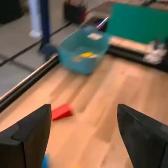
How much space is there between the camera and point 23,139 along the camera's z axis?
0.188 feet

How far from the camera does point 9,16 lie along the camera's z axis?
9.606 ft

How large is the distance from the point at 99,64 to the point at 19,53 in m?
1.930

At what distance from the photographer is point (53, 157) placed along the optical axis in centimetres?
30.9

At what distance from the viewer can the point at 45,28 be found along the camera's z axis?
6.611 ft

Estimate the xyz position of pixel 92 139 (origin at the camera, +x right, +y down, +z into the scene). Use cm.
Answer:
(1.8, 12.9, 34.9)

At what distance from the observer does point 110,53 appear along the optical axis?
25.28 inches

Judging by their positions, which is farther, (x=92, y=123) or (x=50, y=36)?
(x=50, y=36)

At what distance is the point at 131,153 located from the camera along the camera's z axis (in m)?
0.088

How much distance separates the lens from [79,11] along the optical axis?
2.842 m

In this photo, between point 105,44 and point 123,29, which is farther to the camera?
point 123,29

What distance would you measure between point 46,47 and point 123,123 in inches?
21.71

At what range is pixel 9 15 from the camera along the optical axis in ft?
9.591

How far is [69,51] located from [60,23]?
8.970 feet

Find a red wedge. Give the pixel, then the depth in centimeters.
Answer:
(61, 112), 38.4 centimeters

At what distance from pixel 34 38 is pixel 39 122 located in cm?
271.9

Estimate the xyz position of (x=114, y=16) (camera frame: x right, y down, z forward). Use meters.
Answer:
(0.291, -0.658, 1.504)
